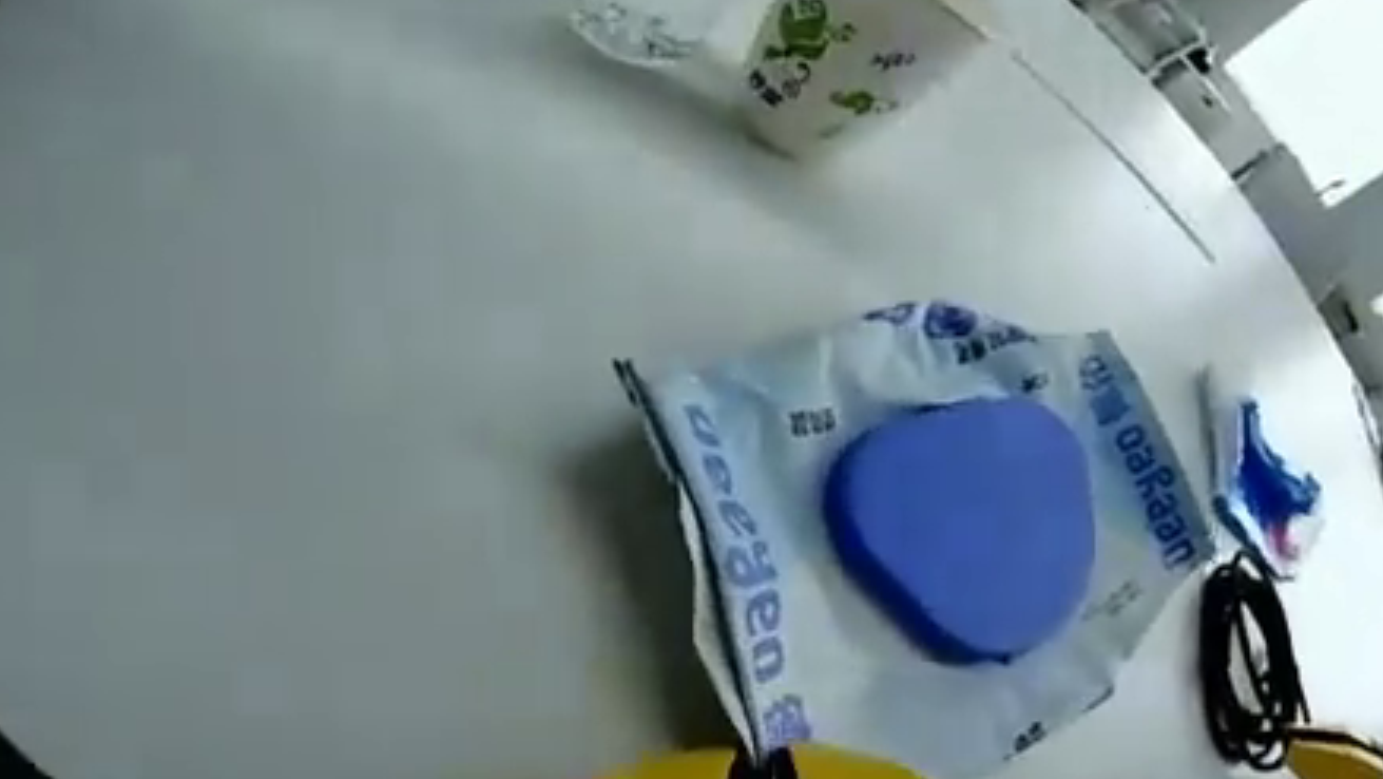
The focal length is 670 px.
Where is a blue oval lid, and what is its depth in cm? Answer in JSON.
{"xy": [963, 530], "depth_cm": 16.2}
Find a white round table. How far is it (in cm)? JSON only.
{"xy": [238, 337], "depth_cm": 10.4}
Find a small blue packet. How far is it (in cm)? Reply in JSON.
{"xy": [1267, 476], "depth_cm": 31.5}
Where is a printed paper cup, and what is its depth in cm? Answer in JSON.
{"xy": [856, 33], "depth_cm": 16.3}
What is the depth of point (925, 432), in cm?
16.6
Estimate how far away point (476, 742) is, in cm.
10.4
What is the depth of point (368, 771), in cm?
9.2
